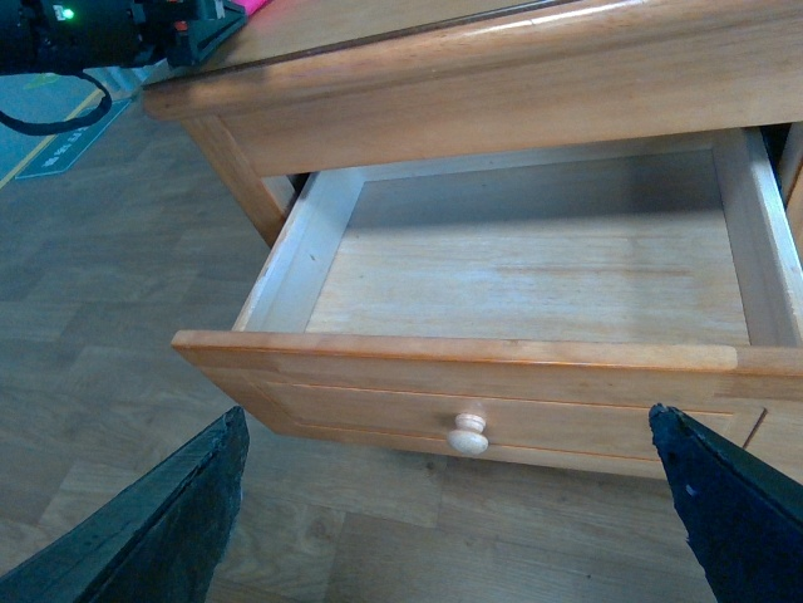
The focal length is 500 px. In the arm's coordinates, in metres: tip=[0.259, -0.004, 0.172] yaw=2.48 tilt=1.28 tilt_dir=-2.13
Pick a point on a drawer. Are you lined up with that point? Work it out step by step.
Drawer: at (452, 357)
Spot straight below the gripper: below the picture
Gap right in the picture ≈ -0.018 m
Gap up in the picture ≈ 0.100 m
Picture right, in the arm's axes = (cos(yaw), sin(yaw)) = (cos(2.48), sin(2.48)) = (-0.789, 0.614)
Picture up, in the arm's axes = (-sin(yaw), cos(yaw)) = (-0.614, -0.789)
Move = gap right × picture right + gap up × picture up = -0.018 × (-0.789, 0.614) + 0.100 × (-0.614, -0.789) = (-0.047, -0.090) m
New position = tip + move = (0.259, -0.004) + (-0.047, -0.090) = (0.212, -0.094) m
Length of the move = √((-0.047)² + (-0.090)²) = 0.102 m
Lined up (within 0.02 m)? 0.102 ≥ 0.02, so no
